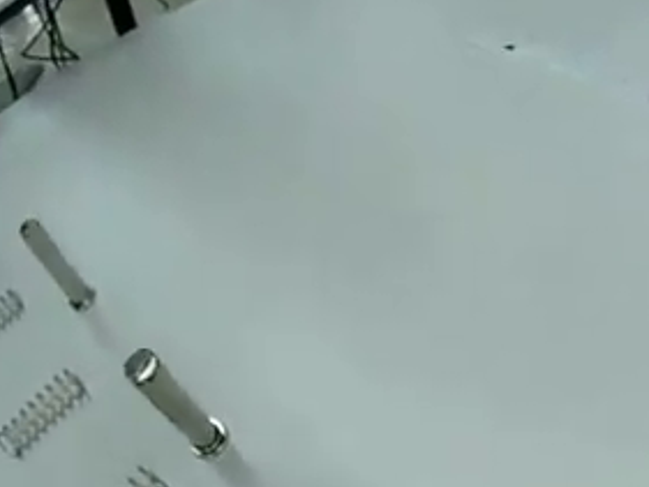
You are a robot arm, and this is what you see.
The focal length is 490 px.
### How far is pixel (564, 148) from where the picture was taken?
27.8 centimeters

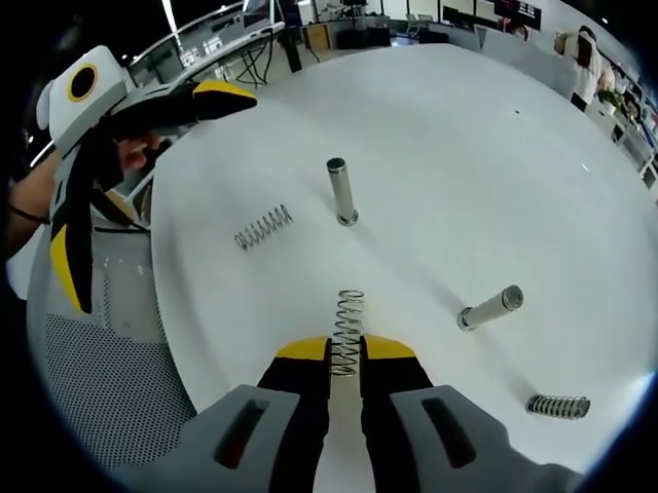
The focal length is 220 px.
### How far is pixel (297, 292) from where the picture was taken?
15.1 centimeters

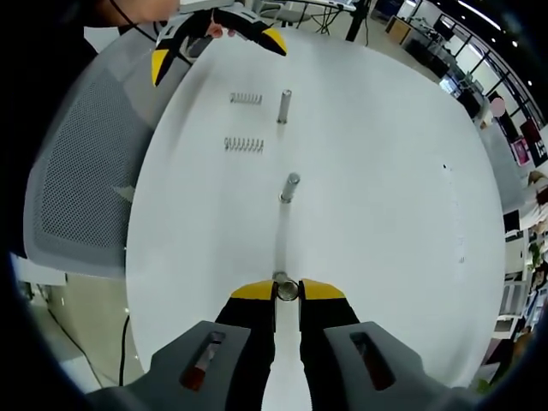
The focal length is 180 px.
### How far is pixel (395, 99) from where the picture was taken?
32.4 centimeters

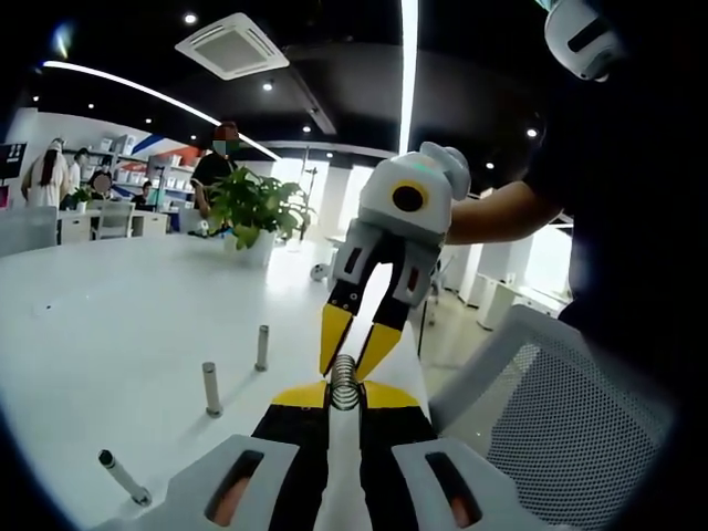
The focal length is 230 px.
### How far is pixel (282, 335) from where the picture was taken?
35.4 centimeters

